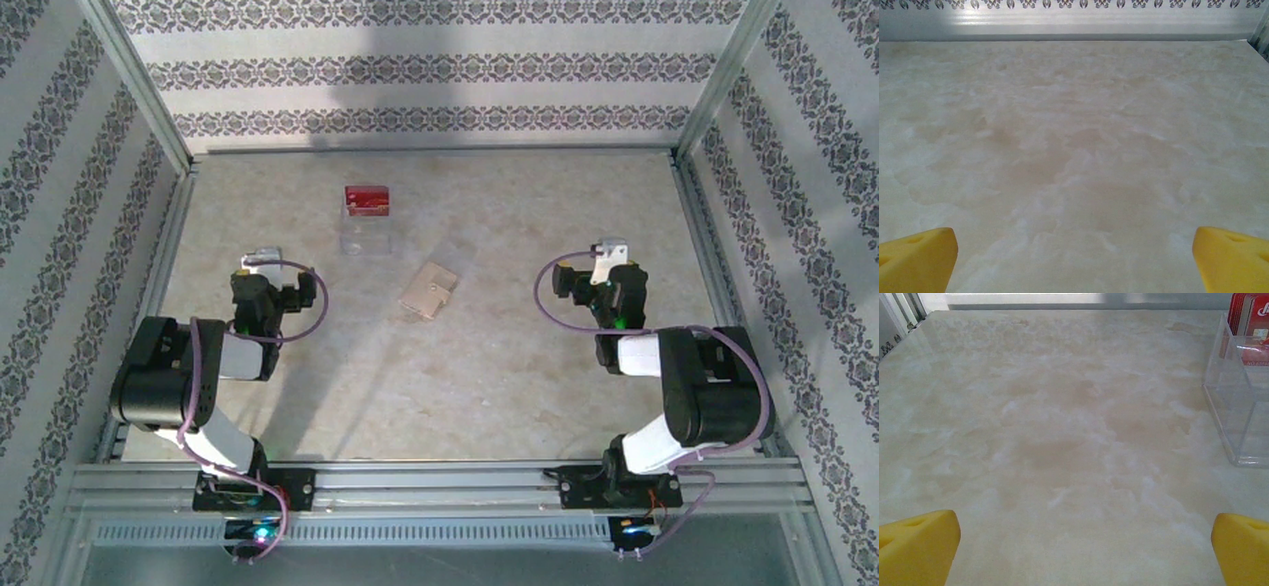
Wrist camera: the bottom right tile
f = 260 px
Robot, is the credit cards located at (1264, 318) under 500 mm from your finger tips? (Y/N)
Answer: Y
